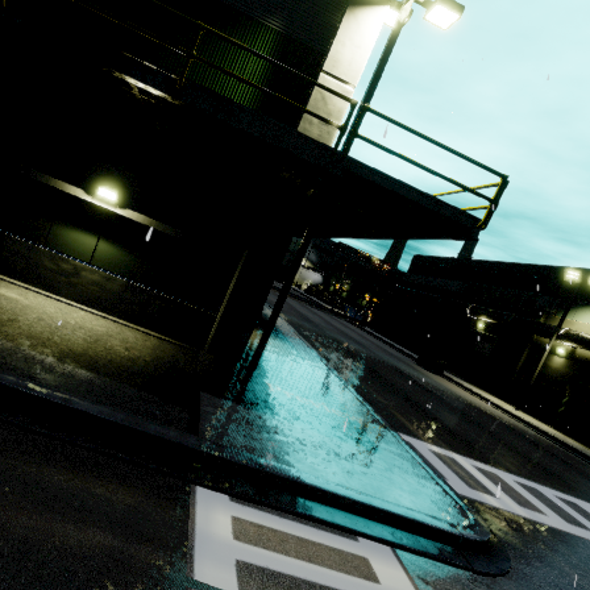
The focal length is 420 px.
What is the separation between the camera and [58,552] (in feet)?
10.9

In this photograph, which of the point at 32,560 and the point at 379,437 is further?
the point at 379,437

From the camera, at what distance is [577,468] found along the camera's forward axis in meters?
19.5

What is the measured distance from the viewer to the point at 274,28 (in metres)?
10.3

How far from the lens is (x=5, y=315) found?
24.7ft

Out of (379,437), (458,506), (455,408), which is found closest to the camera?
(458,506)

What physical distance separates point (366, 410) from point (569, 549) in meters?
4.95

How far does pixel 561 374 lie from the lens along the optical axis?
101 ft

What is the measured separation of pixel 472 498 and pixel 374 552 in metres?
4.82

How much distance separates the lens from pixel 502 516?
9.19 metres

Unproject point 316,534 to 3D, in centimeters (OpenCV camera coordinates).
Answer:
(26, 308, 541)

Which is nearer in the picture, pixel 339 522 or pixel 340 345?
pixel 339 522

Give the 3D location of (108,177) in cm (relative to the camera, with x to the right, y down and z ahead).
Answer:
(-455, -286, 986)

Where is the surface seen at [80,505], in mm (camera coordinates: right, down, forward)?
(-2153, 2114, 3955)

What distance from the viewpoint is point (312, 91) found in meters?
10.5

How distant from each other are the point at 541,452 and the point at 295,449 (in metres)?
16.9

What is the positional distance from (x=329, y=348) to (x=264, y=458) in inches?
689

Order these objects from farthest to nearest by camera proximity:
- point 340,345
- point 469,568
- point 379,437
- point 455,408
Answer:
point 340,345
point 455,408
point 379,437
point 469,568

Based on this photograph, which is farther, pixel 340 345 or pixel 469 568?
pixel 340 345

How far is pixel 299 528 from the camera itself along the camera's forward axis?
17.5 feet

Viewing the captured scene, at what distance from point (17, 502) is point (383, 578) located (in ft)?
13.9

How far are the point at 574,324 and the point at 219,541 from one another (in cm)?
3351

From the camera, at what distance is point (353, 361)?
73.4ft
